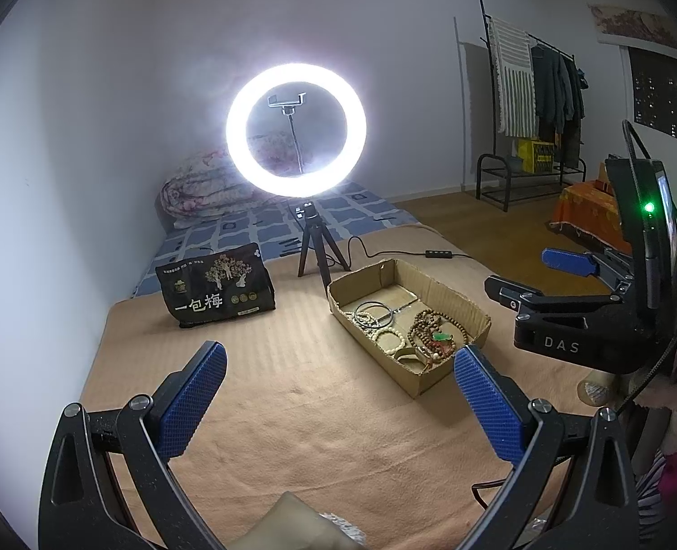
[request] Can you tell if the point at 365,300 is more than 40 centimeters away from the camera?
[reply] Yes.
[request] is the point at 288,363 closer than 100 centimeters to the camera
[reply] Yes.
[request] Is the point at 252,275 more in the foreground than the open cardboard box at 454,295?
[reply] No.
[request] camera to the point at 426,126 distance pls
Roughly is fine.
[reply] 179 centimeters.
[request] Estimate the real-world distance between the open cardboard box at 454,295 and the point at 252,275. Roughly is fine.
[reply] 38 centimeters.
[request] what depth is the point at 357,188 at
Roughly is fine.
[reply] 136 centimeters.
